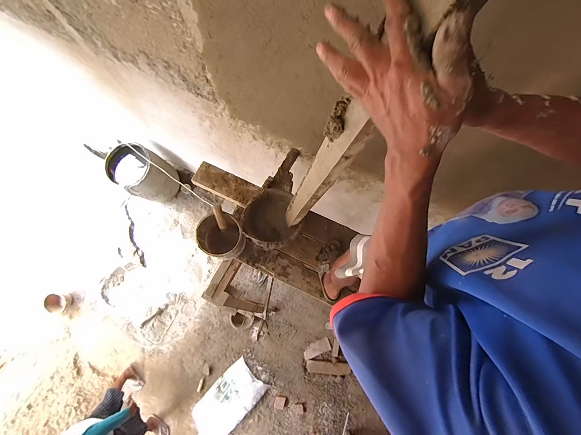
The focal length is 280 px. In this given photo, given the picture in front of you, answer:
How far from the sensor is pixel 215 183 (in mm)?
1343

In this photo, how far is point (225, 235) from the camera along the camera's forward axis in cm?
121.2

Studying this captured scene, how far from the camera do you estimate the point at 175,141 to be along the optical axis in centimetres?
237.0

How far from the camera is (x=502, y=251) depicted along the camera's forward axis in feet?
0.86

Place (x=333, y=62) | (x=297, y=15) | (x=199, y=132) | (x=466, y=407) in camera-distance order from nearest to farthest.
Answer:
(x=466, y=407) → (x=333, y=62) → (x=297, y=15) → (x=199, y=132)

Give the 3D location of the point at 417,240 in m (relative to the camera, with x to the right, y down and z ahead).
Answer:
(0.139, 0.025, 0.304)

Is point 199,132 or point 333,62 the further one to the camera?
point 199,132

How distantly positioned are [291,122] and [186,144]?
1.42 m

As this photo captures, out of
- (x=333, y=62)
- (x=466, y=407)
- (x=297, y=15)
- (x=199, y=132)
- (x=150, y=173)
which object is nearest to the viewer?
(x=466, y=407)

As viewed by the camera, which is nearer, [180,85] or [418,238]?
[418,238]

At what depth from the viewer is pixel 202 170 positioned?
4.394 feet

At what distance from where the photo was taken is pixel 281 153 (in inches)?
63.12

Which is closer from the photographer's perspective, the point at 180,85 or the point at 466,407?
the point at 466,407

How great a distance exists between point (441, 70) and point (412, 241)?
16.4 centimetres

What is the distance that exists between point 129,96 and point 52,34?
1.526 ft

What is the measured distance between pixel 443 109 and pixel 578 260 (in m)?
0.14

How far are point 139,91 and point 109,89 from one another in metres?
0.37

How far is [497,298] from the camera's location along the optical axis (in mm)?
204

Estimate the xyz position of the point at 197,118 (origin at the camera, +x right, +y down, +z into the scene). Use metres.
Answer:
(-0.559, -0.598, 1.672)

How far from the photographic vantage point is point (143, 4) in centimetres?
96.9

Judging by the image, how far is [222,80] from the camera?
1179mm

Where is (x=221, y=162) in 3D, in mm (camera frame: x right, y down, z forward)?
(-595, -474, 2392)

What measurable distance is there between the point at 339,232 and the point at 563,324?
3.785ft
